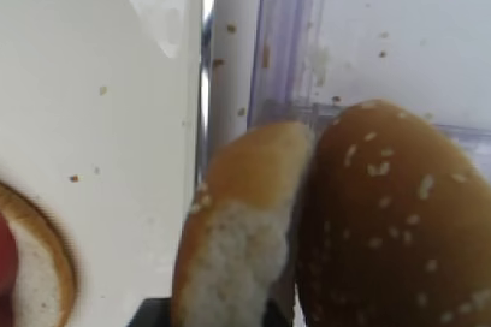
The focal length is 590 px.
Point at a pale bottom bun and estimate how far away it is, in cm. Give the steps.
Position in the image: (234, 249)
Opposite edges: (172, 295), (264, 310)
Apparent span = √((264 − 172)² + (310 − 295)²) = 93 px
Actual span ≈ 1.5 cm
Distance = focal length × actual span / apparent span = 590 × 1.5 / 93 = 9.5 cm
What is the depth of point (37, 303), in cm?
21.6
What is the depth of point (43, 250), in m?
0.204
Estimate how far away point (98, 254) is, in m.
0.218
